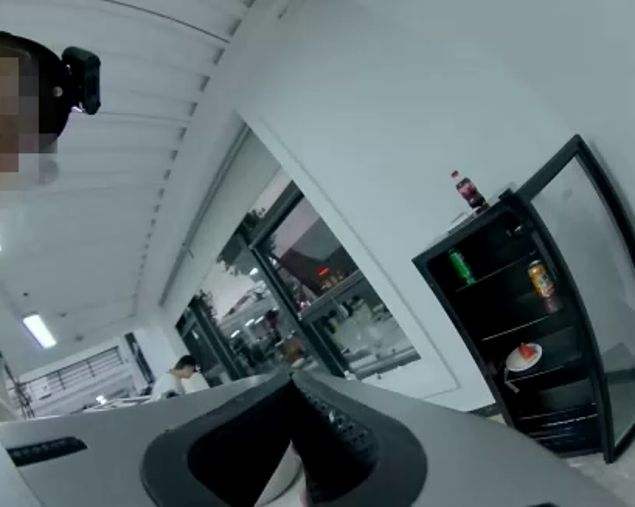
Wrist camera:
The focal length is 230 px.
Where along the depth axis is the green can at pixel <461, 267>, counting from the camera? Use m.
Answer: 0.779 m
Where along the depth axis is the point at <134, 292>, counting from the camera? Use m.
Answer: 3.022 m
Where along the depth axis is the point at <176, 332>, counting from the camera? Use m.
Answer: 3.281 m
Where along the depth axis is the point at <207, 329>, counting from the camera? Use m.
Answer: 2.758 m
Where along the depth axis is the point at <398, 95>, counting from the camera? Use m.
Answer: 0.982 m
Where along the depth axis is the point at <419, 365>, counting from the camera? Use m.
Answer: 1.343 m
